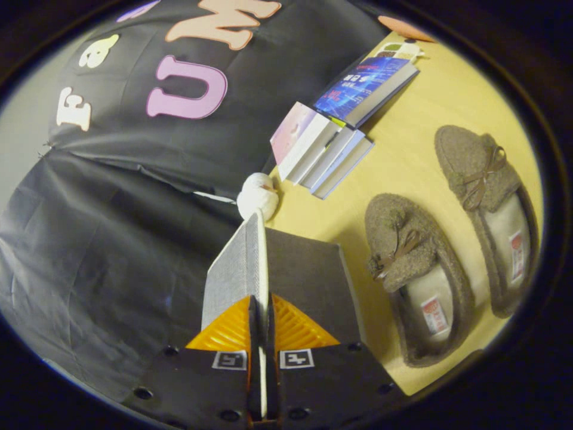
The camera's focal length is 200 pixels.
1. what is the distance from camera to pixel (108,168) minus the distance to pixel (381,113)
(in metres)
0.301 m
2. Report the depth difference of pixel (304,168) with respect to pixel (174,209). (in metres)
-0.369 m
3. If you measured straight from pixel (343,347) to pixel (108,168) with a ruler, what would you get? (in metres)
1.057 m
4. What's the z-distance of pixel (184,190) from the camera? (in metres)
0.812 m
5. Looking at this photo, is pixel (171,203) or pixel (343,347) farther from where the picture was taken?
Pixel (171,203)
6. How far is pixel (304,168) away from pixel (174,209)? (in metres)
0.625 m
